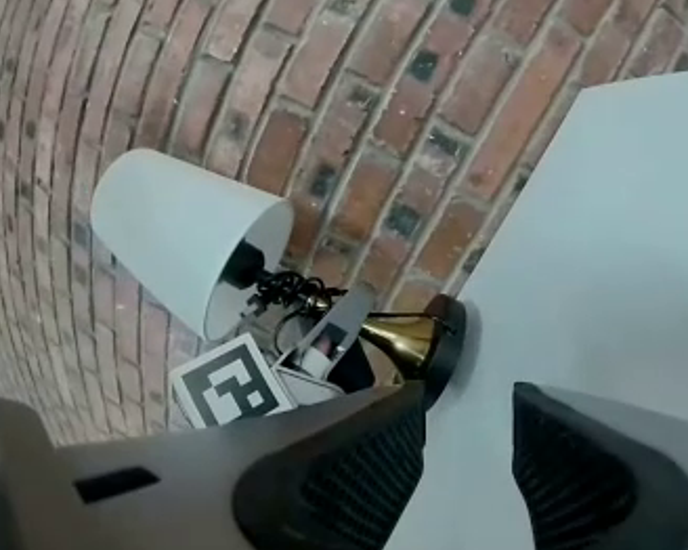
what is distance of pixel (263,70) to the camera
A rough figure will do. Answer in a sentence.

I'd say 341 mm.

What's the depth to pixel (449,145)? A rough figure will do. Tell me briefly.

Maybe 330 mm.

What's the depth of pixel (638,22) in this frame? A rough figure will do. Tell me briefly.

Approximately 195 mm.

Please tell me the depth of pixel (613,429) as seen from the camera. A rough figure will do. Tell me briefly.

Approximately 58 mm.

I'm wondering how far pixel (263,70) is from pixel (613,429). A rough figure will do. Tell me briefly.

approx 430 mm

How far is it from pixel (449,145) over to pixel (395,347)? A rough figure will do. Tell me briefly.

Around 233 mm, point to point.

